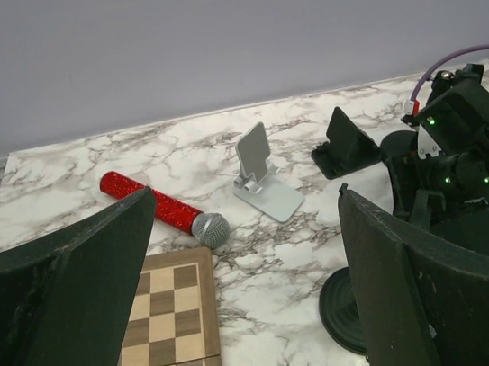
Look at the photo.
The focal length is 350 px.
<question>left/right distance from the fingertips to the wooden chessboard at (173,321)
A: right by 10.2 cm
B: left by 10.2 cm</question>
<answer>B</answer>
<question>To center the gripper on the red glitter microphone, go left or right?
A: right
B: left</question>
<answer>B</answer>
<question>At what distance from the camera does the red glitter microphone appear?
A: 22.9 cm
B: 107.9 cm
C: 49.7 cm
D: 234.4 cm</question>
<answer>C</answer>
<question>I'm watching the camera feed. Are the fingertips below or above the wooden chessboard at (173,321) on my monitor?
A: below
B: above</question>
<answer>B</answer>
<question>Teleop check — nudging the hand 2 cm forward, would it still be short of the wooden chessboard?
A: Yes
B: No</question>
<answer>A</answer>
